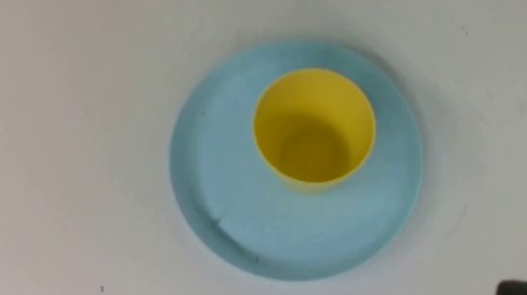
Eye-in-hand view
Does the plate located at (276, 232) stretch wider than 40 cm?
no

